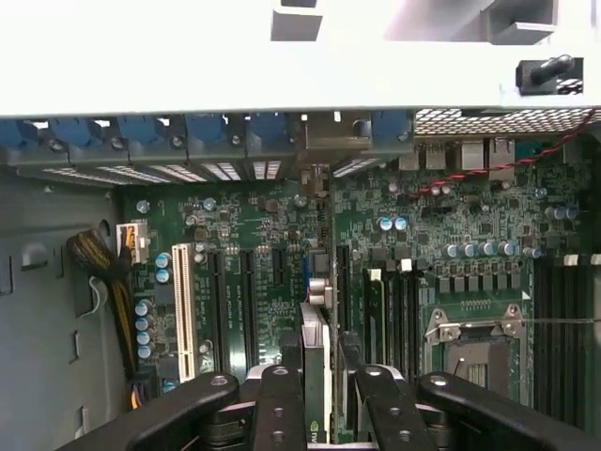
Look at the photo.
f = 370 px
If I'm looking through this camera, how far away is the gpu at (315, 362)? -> 13.1 centimetres
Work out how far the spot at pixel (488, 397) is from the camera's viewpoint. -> 9.2 centimetres
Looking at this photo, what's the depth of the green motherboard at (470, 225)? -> 25.6 centimetres
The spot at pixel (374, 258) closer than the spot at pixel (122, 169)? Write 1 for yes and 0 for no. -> 0
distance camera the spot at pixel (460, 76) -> 9.6 centimetres
